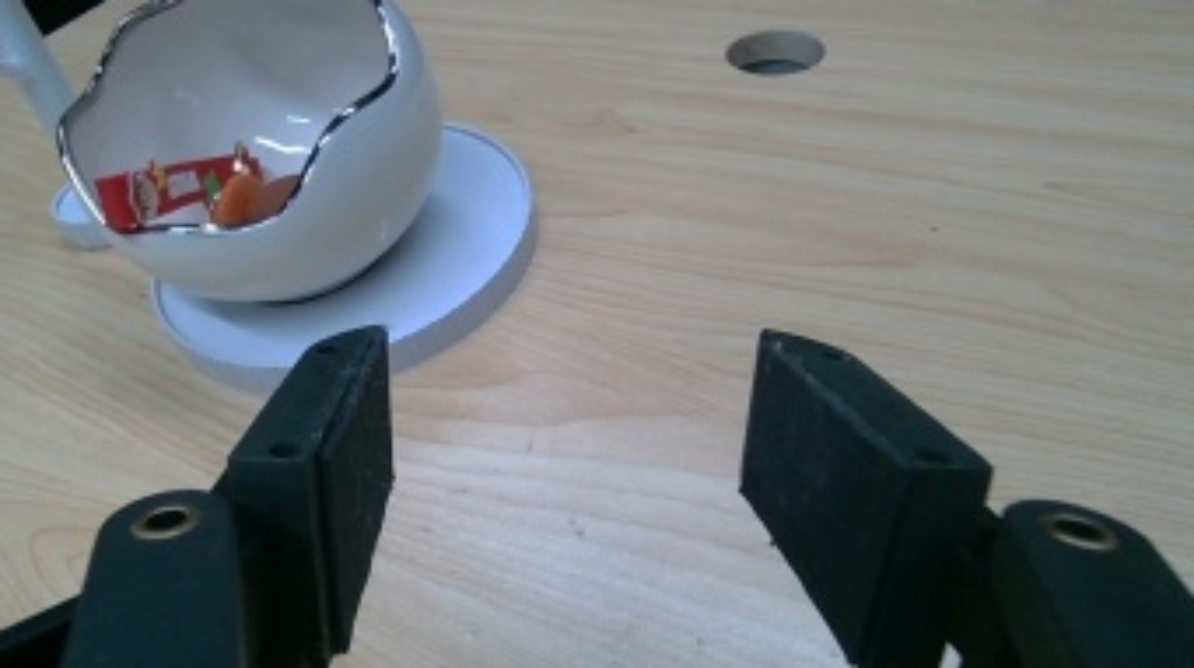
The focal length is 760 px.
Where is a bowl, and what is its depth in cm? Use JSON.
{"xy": [253, 120], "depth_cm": 32.5}
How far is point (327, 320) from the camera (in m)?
0.29
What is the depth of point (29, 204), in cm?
41.7
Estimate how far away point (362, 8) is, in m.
0.28
